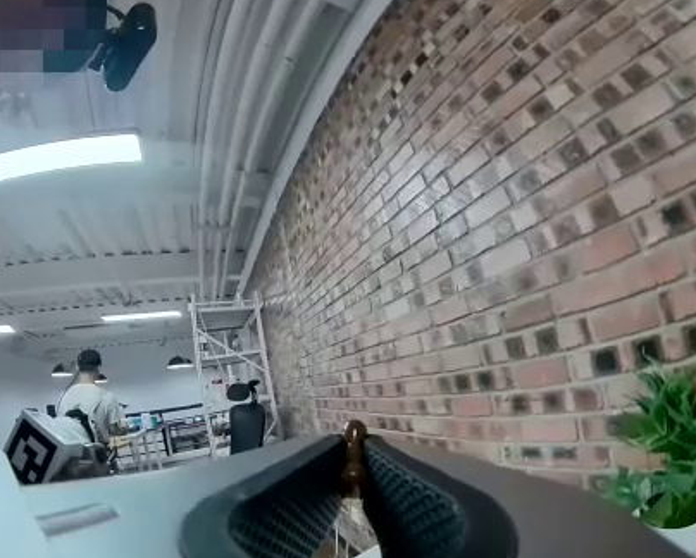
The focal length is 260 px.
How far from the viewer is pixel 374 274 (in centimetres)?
89.0

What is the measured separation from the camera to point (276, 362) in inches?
79.83

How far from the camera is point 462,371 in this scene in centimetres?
58.0

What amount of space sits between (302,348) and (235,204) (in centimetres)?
130.5

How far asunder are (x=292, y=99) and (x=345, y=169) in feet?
3.603

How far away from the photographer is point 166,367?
3.651 metres

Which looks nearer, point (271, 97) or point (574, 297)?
point (574, 297)

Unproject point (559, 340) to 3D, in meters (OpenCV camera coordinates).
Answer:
(0.392, 0.104, 0.394)

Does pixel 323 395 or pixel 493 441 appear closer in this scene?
pixel 493 441

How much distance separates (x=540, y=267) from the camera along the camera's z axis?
0.433 meters

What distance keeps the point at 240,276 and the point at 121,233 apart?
5.004ft

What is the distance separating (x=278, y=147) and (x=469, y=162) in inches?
74.72

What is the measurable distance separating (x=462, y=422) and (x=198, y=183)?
252.1 cm

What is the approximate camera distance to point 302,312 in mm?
1476

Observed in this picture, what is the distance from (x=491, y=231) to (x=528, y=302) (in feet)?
0.559

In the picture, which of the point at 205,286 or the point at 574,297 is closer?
the point at 574,297

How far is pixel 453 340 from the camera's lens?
0.608m

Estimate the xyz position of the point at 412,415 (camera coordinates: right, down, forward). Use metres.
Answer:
(0.201, 0.421, 0.723)

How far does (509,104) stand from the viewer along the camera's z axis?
18.40 inches

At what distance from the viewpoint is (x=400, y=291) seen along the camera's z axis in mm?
781

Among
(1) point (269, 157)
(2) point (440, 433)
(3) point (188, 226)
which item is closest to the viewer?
(2) point (440, 433)

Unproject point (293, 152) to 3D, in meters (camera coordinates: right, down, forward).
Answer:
(-0.338, -0.797, 1.569)

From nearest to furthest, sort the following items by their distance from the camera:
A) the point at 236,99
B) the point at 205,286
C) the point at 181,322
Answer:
the point at 236,99 → the point at 205,286 → the point at 181,322
